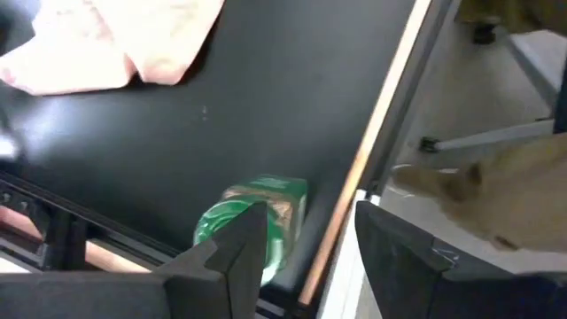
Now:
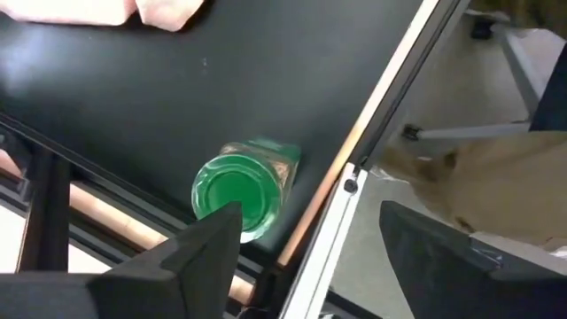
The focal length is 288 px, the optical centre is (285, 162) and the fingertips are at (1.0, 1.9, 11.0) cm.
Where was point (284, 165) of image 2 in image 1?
[287, 203]
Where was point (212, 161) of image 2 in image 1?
[211, 209]
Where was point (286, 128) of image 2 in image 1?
[290, 162]
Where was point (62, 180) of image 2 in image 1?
[79, 239]
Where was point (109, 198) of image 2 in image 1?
[124, 252]
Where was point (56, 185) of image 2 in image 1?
[73, 244]
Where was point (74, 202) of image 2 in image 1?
[91, 259]
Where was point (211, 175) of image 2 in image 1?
[212, 223]
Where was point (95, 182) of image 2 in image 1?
[110, 238]
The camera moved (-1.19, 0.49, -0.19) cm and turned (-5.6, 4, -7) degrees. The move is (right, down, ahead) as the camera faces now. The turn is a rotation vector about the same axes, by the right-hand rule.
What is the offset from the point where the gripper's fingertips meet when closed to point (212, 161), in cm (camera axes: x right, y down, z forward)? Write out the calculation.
Match in image 1: (211, 209)
Lens distortion: small
With the camera's turn undone = (211, 209) rotated by (5.6, -4, 7) degrees = (186, 171)
Disparity in x = 186 - 212 = -26 px
Pixels from centre = 186 - 285 = -99 px
Depth = (focal length × move right - pixels from centre × move ahead) / disparity = (288 × (-1.19) - (-99) × (-0.19)) / (-26) = (-342.72 - 18.81) / (-26) = -361.53 / (-26) = 13.9 cm
Right of the camera = (x - centre x) × depth / focal length = (212 - 285) × 13.9 / 288 = -3.5 cm
Down from the camera = (y - centre y) × depth / focal length = (161 - 162) × 13.9 / 288 = 0.0 cm
From the fingertips = (right, down, depth) - fingertips = (-3.5, 0.0, 13.9) - (1.0, 1.9, 11.0) = (-4.5, -1.9, 2.9) cm
Between the fingers? no
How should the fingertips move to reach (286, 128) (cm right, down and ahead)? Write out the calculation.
Match in image 1: (290, 162)
Lens distortion: small
With the camera's turn undone = (290, 162) rotated by (5.6, -4, 7) degrees = (272, 133)
Disparity in x = 272 - 286 = -14 px
Pixels from centre = 272 - 285 = -13 px
Depth = (focal length × move right - pixels from centre × move ahead) / disparity = (288 × (-1.19) - (-13) × (-0.19)) / (-14) = (-342.72 - 2.47) / (-14) = -345.19 / (-14) = 24.7 cm
Right of the camera = (x - centre x) × depth / focal length = (286 - 285) × 24.7 / 288 = 0.1 cm
Down from the camera = (y - centre y) × depth / focal length = (128 - 162) × 24.7 / 288 = -2.9 cm
From the fingertips = (right, down, depth) - fingertips = (0.1, -2.9, 24.7) - (1.0, 1.9, 11.0) = (-0.9, -4.8, 13.7) cm
Between the fingers? no
